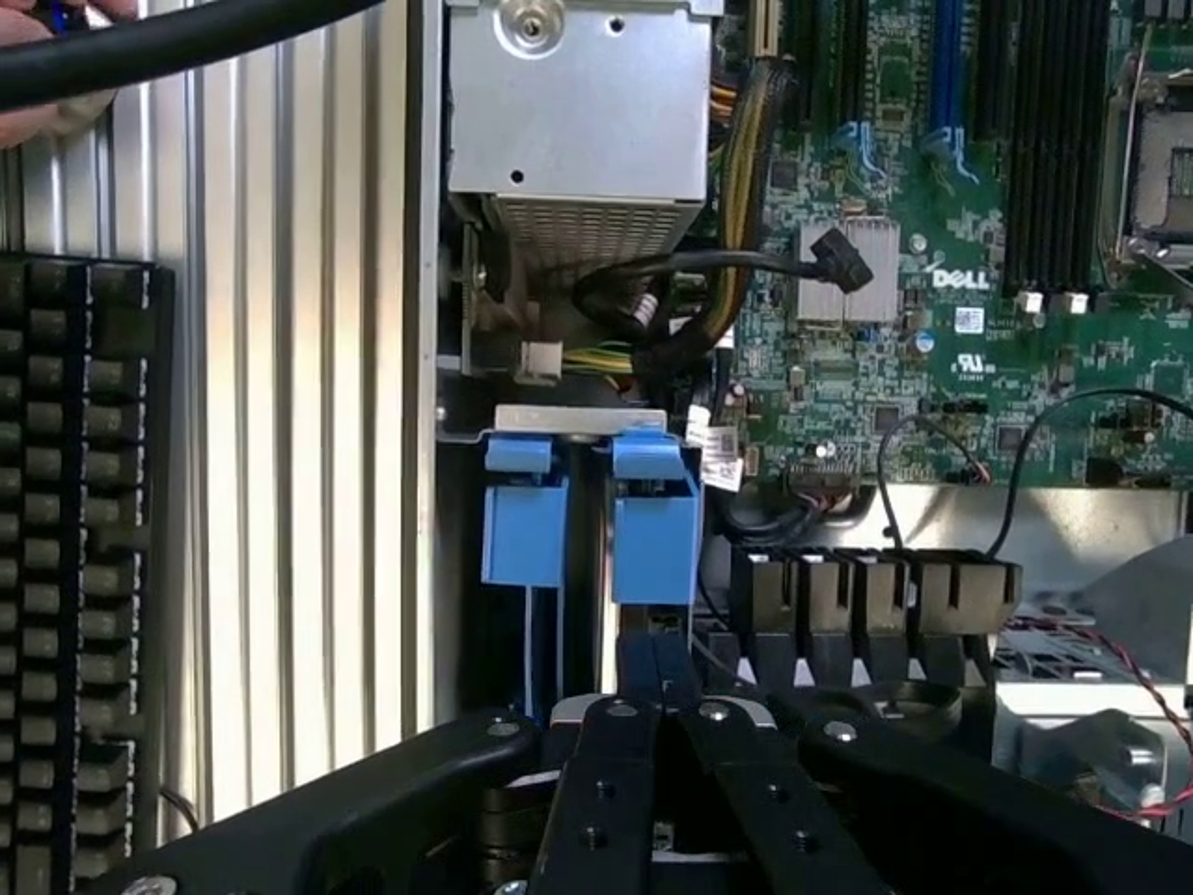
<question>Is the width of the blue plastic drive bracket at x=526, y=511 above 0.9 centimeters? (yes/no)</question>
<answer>yes</answer>
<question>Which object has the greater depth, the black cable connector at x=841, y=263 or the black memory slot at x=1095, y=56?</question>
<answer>black memory slot</answer>
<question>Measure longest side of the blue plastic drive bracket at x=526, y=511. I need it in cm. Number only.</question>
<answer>3.9</answer>
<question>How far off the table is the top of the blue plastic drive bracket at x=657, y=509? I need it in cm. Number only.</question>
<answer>16.1</answer>
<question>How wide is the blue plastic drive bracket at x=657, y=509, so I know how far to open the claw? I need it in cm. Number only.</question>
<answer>2.3</answer>
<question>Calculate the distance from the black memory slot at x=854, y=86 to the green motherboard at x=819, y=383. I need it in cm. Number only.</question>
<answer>12.8</answer>
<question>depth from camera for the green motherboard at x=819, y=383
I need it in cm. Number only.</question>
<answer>33.2</answer>
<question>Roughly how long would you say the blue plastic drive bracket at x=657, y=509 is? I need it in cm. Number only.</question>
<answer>4.6</answer>
